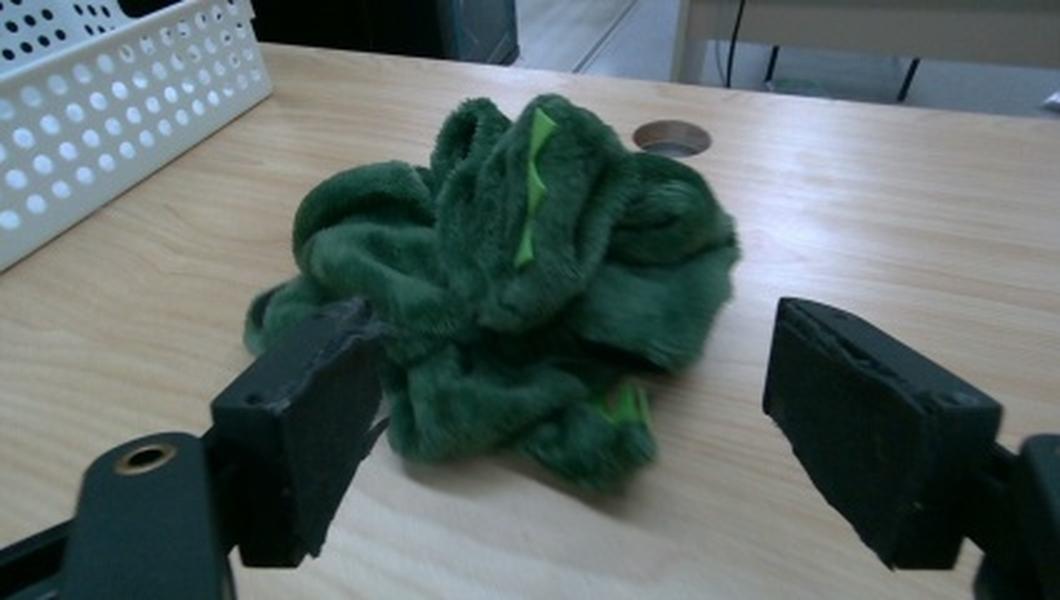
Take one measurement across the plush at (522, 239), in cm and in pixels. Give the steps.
Actual span ≈ 12.9 cm
Edges: (413, 458), (587, 111)
Apparent span = √((587 − 413)² + (458 − 111)²) = 388 px
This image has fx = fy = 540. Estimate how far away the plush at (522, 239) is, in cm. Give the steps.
Depth = focal length × actual span ÷ apparent span = 540 × 12.9 ÷ 388 = 18.0 cm
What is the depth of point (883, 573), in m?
0.158
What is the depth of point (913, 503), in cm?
6.6
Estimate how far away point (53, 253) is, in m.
0.295
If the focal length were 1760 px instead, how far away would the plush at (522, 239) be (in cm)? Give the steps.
Depth = focal length × actual span ÷ apparent span = 1760 × 12.9 ÷ 388 = 58.5 cm
